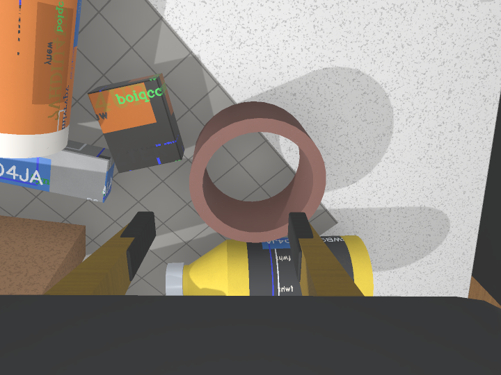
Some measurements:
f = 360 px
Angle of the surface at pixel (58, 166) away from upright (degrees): 90 degrees
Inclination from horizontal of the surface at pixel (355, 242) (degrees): 90 degrees
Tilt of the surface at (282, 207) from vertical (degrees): 0 degrees
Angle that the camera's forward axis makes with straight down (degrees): 26 degrees
